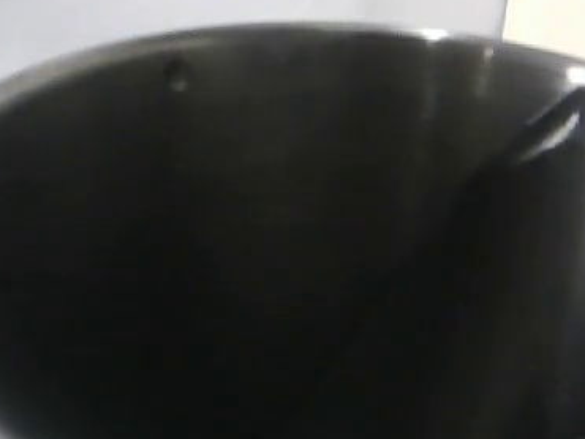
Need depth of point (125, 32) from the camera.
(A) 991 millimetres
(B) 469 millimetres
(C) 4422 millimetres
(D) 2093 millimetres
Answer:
(B) 469 millimetres
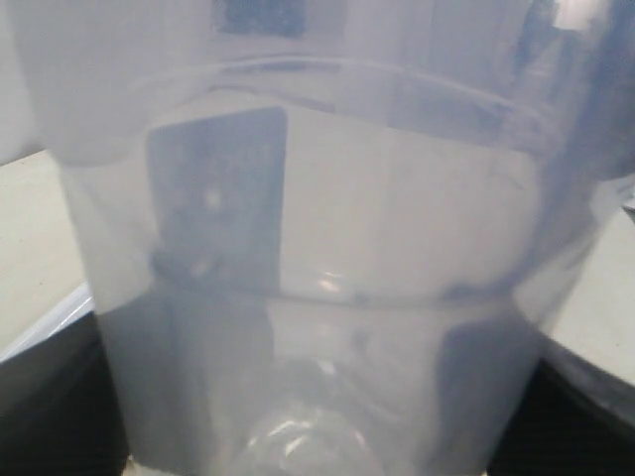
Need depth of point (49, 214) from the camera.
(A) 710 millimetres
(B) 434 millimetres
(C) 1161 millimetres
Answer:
(B) 434 millimetres
